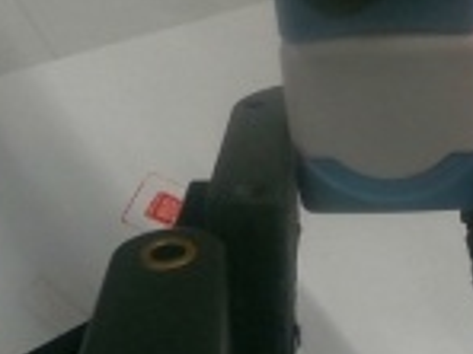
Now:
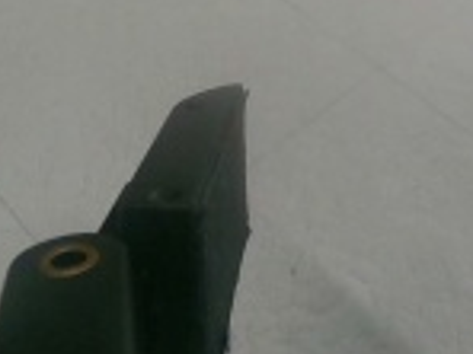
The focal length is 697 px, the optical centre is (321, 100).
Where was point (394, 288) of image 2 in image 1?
out of view
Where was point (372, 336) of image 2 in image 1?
out of view
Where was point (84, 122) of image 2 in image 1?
out of view
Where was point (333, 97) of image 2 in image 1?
out of view
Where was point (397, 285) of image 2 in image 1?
out of view
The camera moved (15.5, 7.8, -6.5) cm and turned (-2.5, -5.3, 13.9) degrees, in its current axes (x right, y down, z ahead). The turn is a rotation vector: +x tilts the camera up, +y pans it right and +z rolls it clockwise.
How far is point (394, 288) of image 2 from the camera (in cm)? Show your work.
Match in image 1: out of view, so can't triangulate
Estimated depth ≈ 14.5 cm
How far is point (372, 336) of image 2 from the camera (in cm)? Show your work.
Match in image 1: out of view, so can't triangulate
Estimated depth ≈ 13.8 cm
